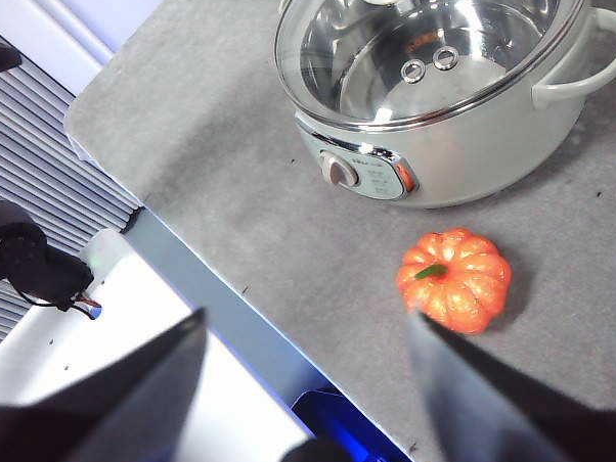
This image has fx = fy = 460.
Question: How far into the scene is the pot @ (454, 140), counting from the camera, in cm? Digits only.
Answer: 31.7

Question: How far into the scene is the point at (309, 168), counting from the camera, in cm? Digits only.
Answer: 50.9

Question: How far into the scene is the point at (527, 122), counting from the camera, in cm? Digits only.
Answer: 32.1

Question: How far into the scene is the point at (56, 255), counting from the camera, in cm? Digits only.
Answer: 52.3

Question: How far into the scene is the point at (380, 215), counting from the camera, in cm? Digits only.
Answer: 44.6

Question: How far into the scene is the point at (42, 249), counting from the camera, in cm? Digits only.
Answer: 49.8

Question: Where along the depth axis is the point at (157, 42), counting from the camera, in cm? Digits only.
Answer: 75.9

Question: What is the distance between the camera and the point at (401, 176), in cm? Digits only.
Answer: 34.8

